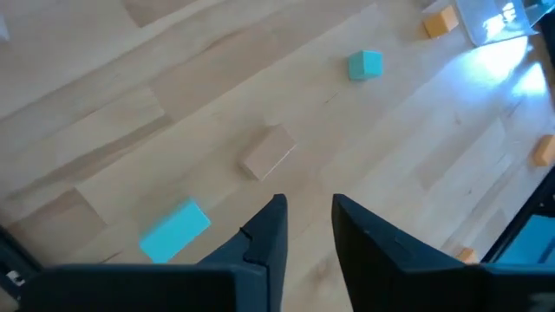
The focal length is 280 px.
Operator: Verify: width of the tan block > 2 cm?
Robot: Yes.
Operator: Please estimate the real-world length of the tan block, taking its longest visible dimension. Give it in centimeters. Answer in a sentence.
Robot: The true length of the tan block, not its pixel size, is 7.1 cm.
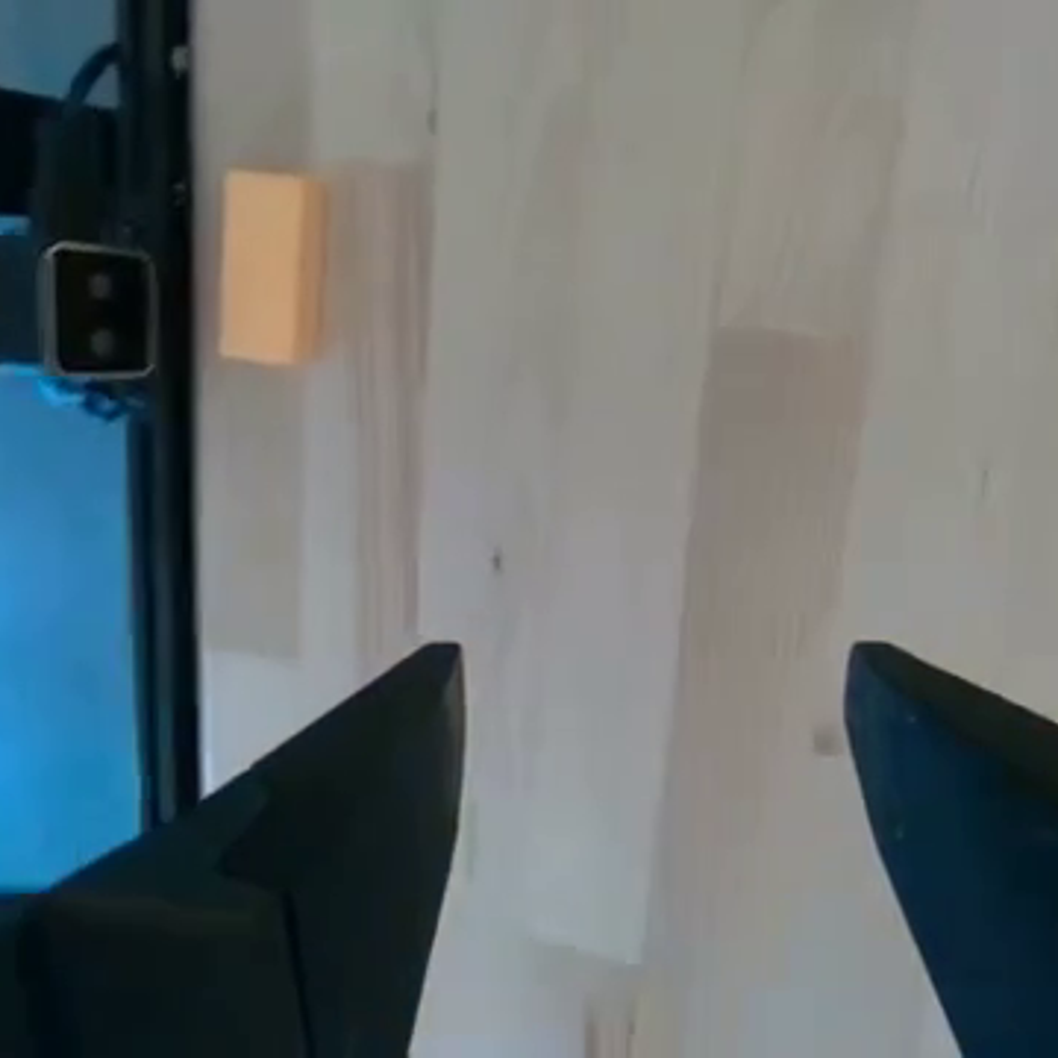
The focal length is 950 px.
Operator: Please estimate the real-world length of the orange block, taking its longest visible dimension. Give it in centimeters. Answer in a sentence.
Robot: The true length of the orange block, not its pixel size, is 6.5 cm.
